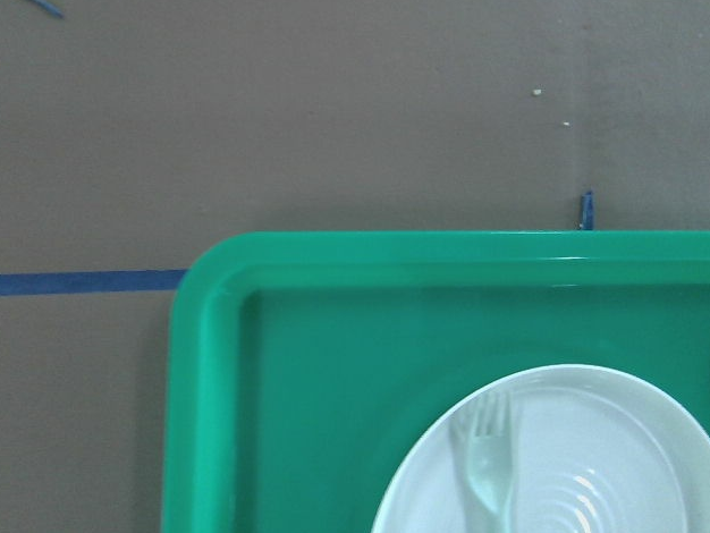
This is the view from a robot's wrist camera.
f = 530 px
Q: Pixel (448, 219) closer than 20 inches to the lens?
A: yes
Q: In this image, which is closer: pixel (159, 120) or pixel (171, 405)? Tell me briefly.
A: That's pixel (171, 405).
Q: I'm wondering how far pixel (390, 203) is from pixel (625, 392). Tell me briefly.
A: ~5.8 inches
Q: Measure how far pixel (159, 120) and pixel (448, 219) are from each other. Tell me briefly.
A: That's roughly 5.9 inches.
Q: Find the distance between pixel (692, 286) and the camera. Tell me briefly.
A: The camera is 11.0 inches from pixel (692, 286).
